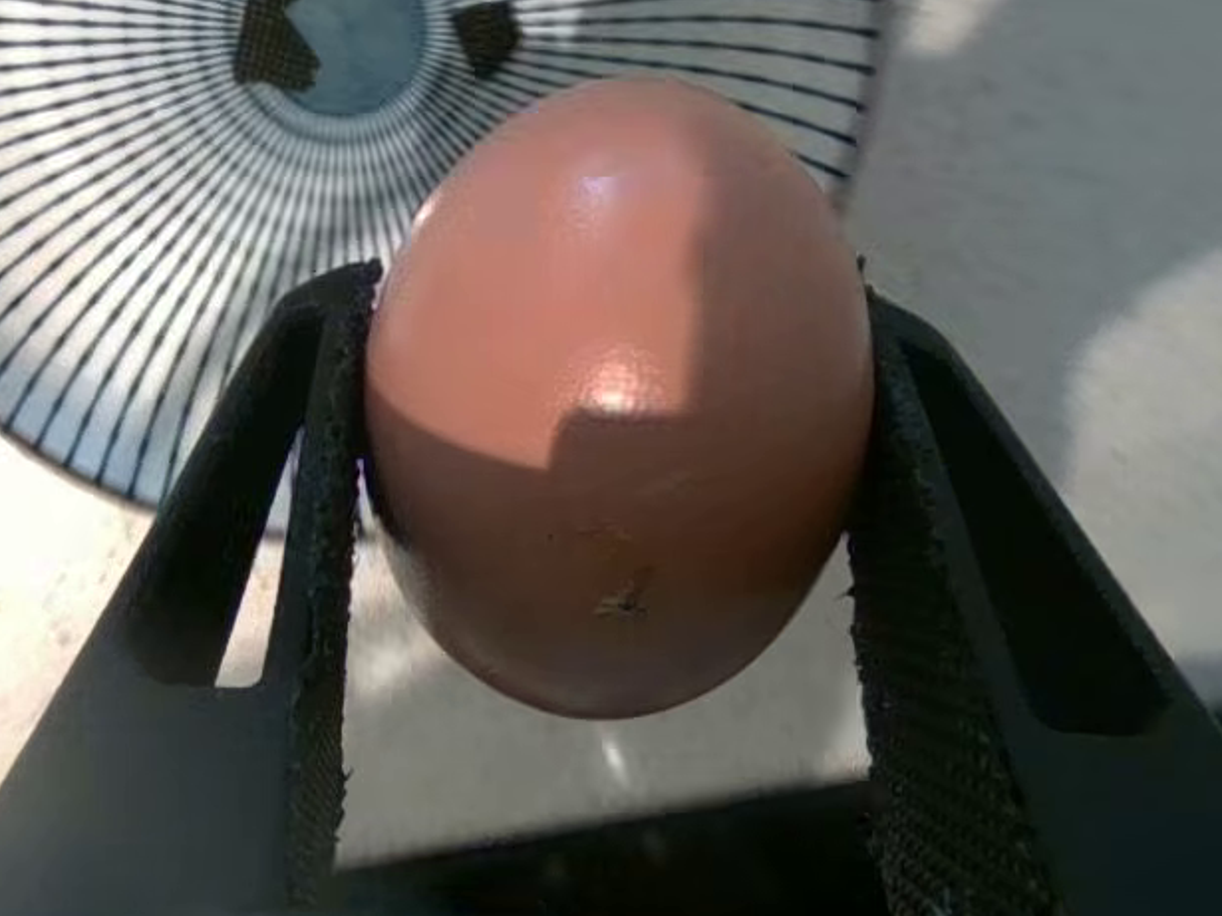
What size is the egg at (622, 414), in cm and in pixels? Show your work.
Actual size ~ 5.2 cm
Endpoints: (593, 83), (649, 715)
Size in pixels = sqrt((649 - 593)**2 + (715 - 83)**2) = 634 px
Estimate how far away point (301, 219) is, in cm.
24.2
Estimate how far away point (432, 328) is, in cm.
9.8
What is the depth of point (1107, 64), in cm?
26.1
